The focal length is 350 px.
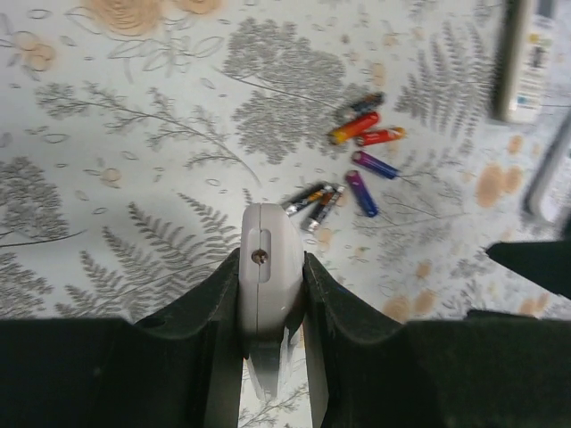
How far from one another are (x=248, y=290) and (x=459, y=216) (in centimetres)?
31.4

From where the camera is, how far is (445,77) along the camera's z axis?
0.30 metres

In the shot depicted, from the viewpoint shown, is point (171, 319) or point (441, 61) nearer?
point (171, 319)

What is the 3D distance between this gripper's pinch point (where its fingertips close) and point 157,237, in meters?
0.10

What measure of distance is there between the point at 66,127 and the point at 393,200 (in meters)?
0.24

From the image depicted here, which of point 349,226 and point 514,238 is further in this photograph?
point 514,238

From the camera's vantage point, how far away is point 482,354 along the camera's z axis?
0.03 meters

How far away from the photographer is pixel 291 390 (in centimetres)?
29.4

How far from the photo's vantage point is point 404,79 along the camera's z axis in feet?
0.92

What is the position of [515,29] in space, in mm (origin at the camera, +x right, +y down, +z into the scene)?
(215, -170, 313)

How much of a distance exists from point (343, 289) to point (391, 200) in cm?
21.8

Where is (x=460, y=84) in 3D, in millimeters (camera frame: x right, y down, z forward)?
(164, -120, 312)

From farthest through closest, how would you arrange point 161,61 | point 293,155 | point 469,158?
point 469,158 → point 293,155 → point 161,61

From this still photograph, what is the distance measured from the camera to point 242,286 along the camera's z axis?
10.5cm

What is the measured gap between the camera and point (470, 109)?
1.066 ft

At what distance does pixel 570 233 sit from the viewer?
46.6 cm

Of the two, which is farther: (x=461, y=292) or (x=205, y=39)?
(x=461, y=292)

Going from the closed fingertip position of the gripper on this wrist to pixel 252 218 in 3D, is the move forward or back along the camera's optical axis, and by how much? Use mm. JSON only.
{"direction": "back", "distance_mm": 34}

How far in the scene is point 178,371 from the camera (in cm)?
5.1

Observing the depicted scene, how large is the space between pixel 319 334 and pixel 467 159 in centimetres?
32.5

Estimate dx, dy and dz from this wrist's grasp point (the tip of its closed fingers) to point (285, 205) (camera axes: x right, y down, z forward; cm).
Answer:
(0.7, -2.6, 10.0)

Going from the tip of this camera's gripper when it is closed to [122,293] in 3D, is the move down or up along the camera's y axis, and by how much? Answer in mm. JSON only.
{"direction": "down", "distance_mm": 28}

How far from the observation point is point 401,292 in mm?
335

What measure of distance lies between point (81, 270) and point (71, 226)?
27mm

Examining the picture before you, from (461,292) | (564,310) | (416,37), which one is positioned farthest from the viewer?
(564,310)

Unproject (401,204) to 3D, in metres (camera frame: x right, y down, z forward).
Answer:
(0.109, -0.011, 0.308)

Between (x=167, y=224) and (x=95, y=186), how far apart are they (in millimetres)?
45
